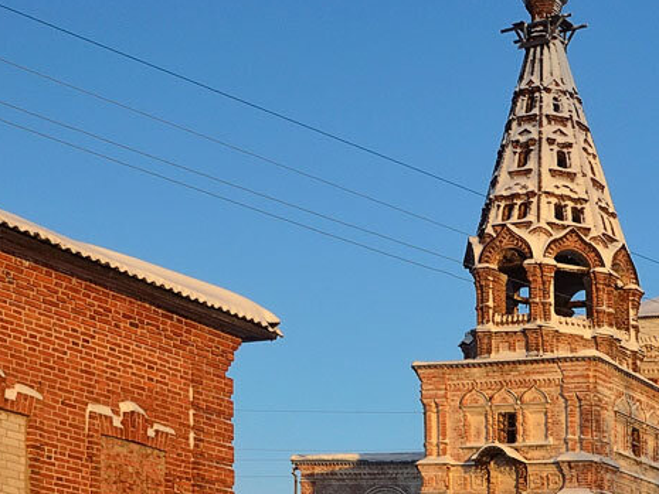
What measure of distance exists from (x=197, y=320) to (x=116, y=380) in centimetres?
153

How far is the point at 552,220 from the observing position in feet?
134

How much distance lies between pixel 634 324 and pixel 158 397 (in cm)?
2602

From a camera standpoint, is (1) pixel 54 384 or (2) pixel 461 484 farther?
(2) pixel 461 484

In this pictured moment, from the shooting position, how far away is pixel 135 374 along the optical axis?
17.8 metres

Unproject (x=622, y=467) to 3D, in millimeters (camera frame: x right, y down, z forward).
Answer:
(6765, 5113, 39917)

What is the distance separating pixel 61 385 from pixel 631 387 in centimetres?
2614

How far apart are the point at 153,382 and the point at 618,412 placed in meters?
24.0

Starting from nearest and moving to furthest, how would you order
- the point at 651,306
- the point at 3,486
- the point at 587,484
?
the point at 3,486 < the point at 587,484 < the point at 651,306

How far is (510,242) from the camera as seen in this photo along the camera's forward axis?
41.3 m

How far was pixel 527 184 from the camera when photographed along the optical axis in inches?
1639

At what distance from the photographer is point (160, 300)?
1817 cm

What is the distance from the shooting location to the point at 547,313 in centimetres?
4085

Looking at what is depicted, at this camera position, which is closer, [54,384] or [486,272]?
[54,384]

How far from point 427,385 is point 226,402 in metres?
22.4

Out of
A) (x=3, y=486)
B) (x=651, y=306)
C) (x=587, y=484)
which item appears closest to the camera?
(x=3, y=486)

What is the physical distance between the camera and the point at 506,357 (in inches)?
1591

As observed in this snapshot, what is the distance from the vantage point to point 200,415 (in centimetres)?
1874

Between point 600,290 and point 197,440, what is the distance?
23.8 meters

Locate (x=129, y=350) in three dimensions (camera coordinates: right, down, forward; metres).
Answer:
(-1.97, 1.03, 17.70)

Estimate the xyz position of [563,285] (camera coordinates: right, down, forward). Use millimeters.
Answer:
(5679, 918, 42358)

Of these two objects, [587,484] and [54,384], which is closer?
[54,384]

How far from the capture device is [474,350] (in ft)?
139
